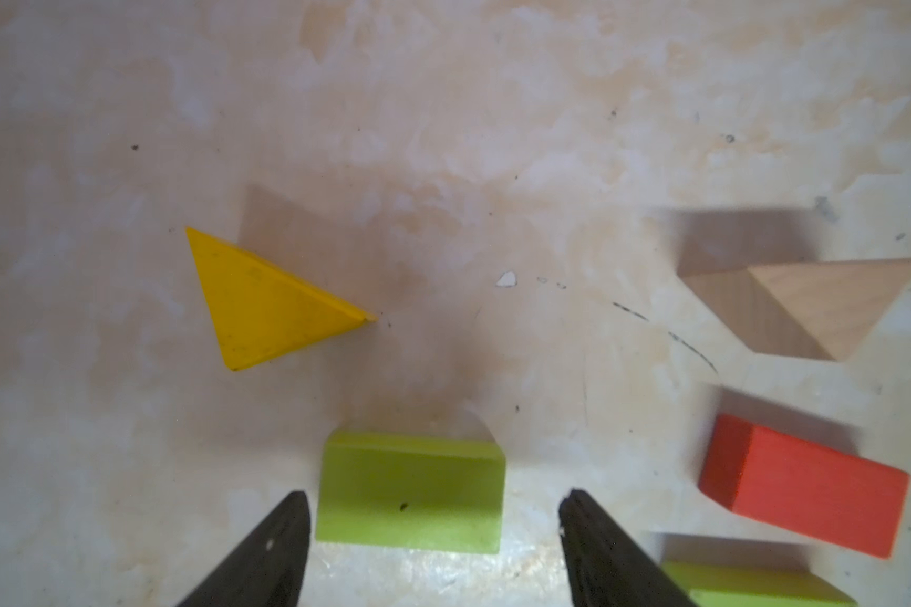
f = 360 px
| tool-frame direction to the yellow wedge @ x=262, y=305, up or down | up |
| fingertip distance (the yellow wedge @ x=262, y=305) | 0.07 m |
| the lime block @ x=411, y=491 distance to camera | 0.11 m |
